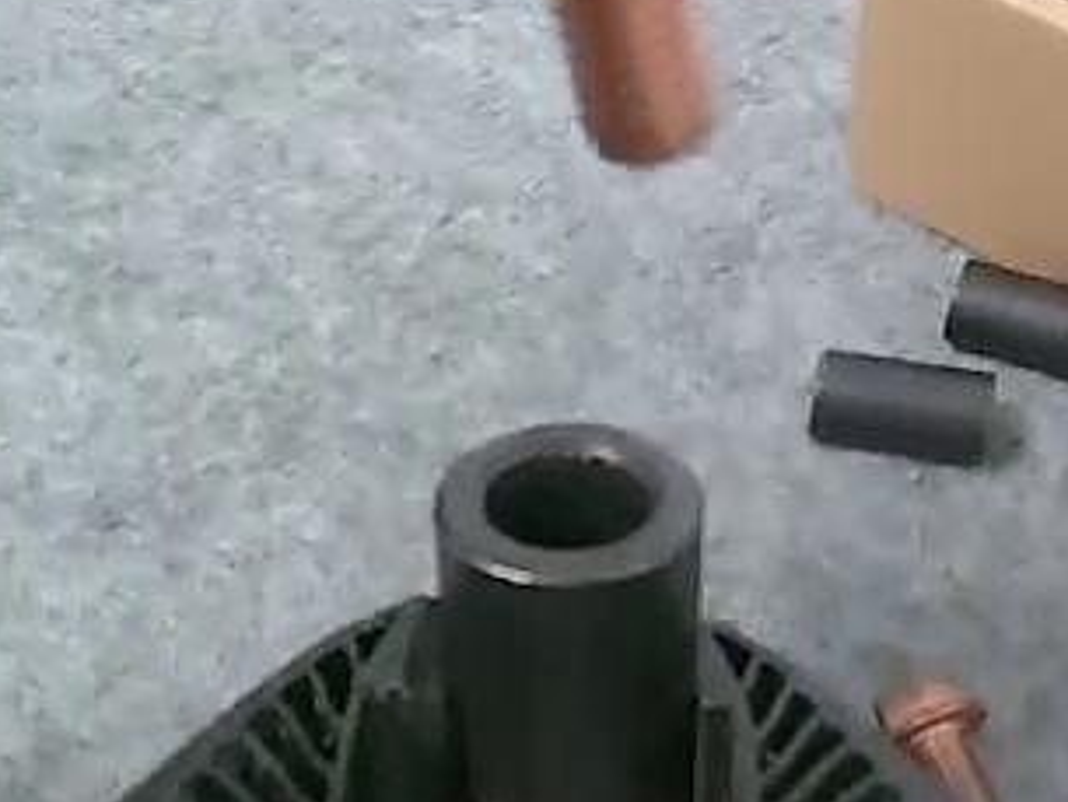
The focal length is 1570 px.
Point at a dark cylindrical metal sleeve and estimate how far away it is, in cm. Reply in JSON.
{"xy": [569, 520], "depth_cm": 12.4}
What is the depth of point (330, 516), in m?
0.307
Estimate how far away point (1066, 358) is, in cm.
31.6
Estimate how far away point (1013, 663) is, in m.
0.284
